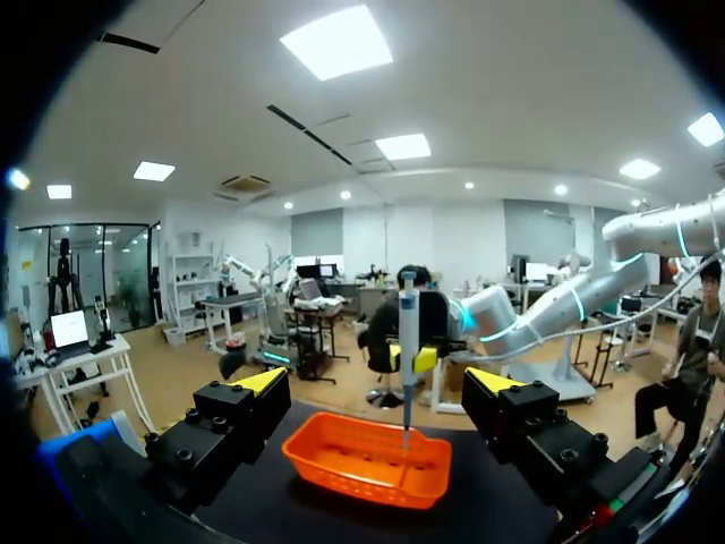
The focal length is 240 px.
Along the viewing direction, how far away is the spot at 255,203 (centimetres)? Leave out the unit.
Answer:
427.9
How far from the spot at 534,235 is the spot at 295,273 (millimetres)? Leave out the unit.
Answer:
4738
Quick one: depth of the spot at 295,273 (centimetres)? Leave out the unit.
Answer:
313.7
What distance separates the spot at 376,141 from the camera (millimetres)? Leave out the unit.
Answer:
2434
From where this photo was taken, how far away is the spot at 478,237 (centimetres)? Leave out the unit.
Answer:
466.6
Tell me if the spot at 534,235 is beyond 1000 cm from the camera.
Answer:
nope
